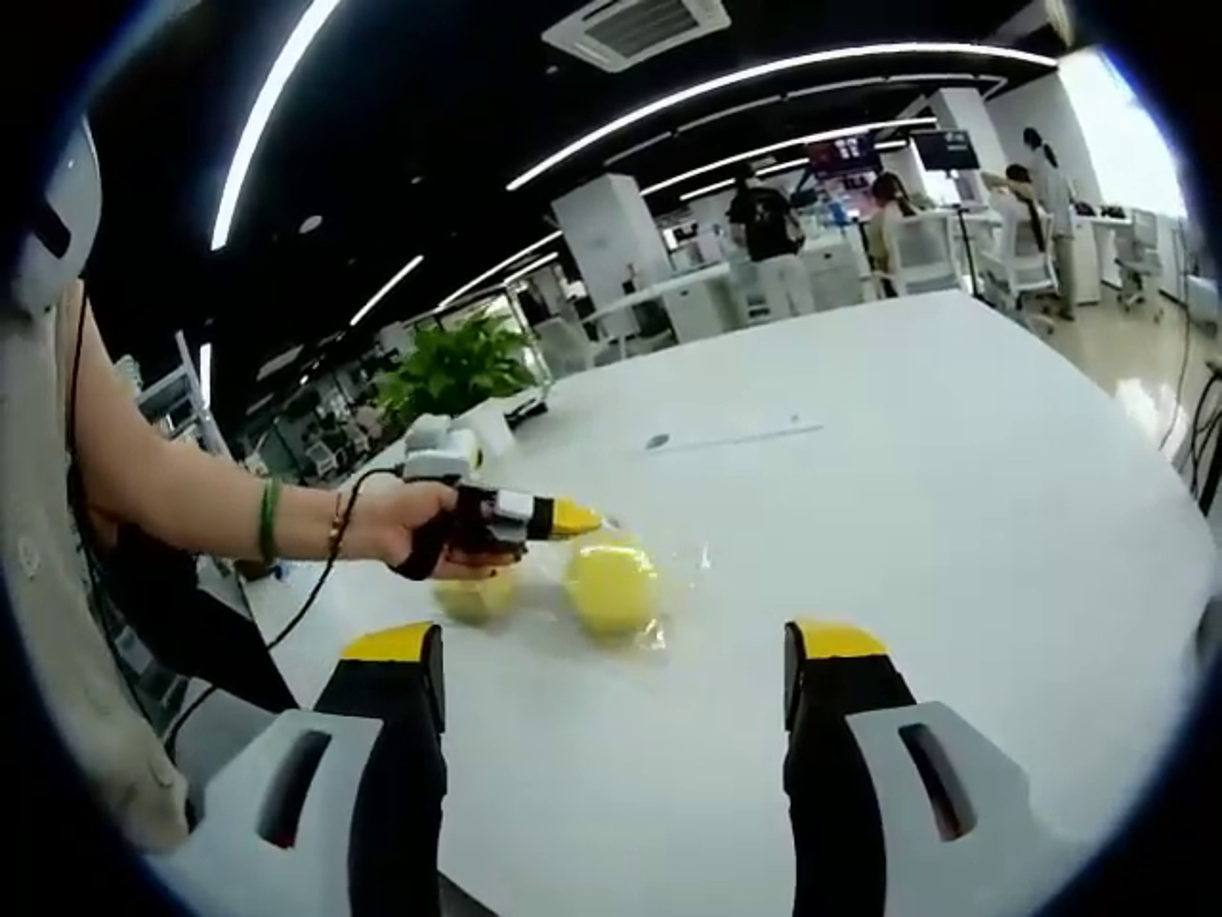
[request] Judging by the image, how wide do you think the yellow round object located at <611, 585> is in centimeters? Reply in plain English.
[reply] 7.4 centimeters or so.
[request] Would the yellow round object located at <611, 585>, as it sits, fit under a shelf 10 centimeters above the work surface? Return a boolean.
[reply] True
